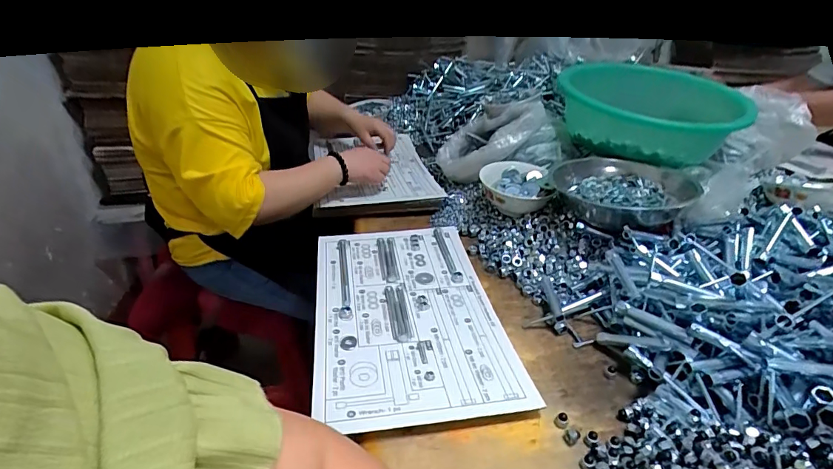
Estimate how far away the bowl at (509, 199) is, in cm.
80.7
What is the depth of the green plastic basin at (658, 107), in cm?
85.2
